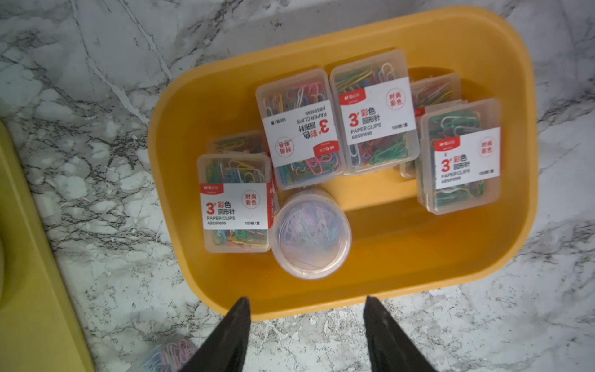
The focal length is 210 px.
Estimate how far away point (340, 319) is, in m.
0.220
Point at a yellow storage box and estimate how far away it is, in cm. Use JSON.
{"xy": [502, 224], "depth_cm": 14.6}
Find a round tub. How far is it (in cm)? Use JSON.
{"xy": [310, 233], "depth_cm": 14.9}
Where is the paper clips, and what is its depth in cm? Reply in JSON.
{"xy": [374, 108], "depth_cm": 13.5}
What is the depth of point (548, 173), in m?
0.193
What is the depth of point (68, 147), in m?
0.192
